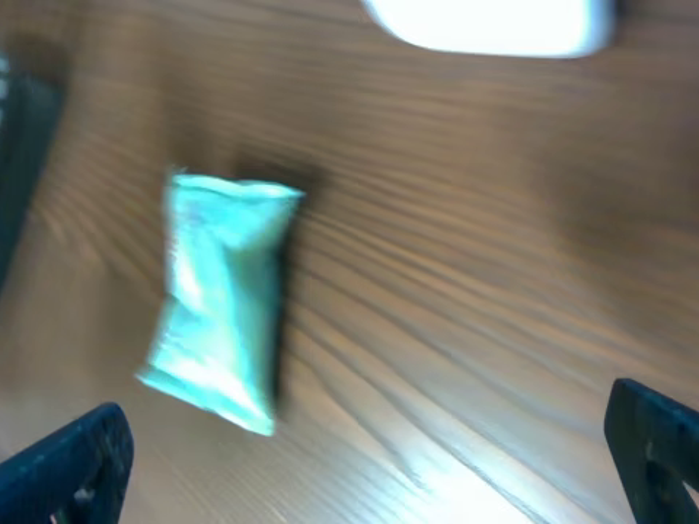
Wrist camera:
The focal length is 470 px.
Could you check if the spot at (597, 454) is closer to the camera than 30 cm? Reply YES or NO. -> YES.
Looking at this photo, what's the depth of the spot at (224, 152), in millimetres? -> ~295 mm.
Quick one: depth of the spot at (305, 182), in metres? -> ~0.253 m.
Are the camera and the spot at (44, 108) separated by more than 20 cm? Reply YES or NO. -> YES.
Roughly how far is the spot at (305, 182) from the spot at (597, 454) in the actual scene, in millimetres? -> ~180 mm.
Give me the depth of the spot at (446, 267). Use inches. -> ~7.9 in.
